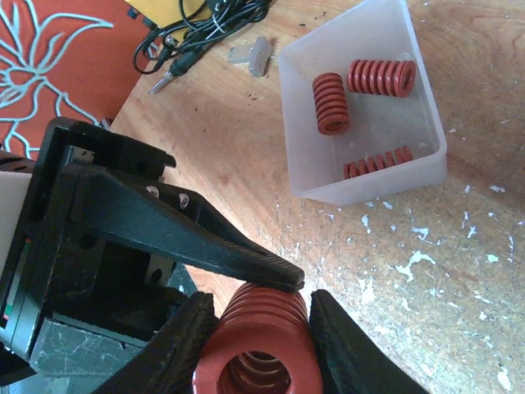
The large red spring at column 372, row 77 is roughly 2.9 cm across.
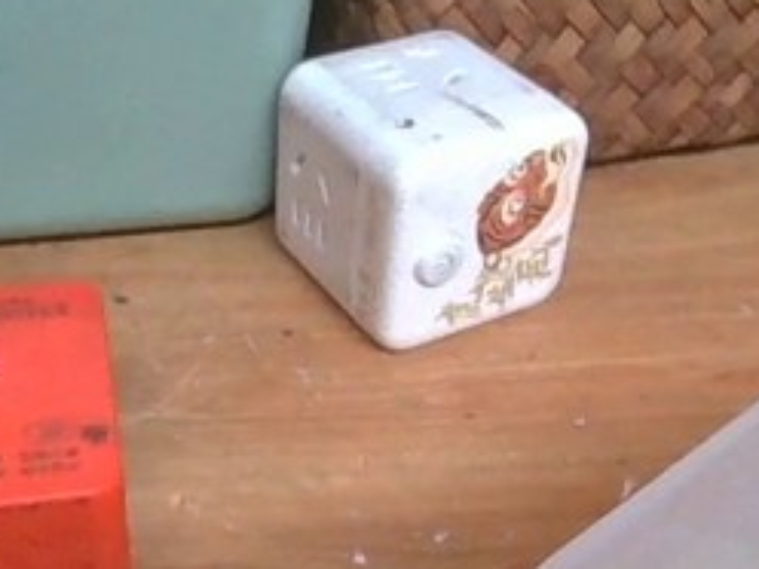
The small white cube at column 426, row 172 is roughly 7.6 cm across.
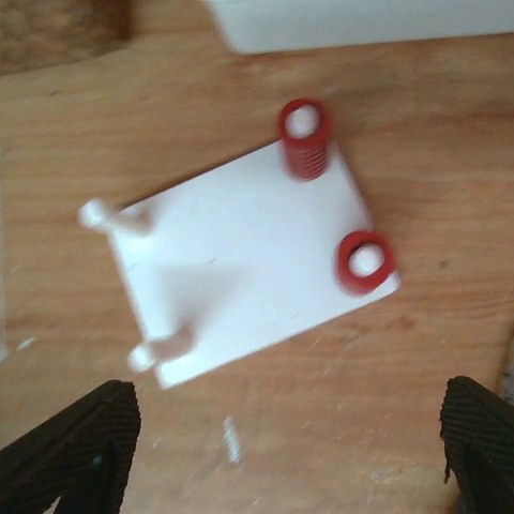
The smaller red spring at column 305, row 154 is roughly 2.6 cm across.
